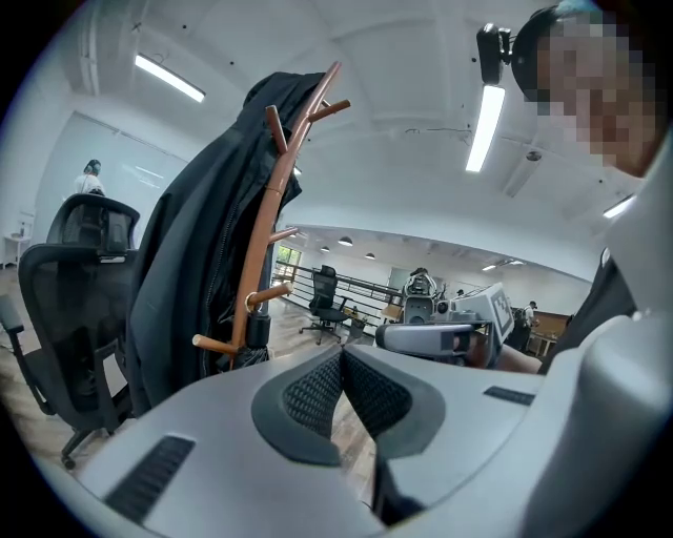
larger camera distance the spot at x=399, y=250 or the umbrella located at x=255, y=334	The spot at x=399, y=250
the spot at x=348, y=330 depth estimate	3.10m
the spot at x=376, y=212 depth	3.53m
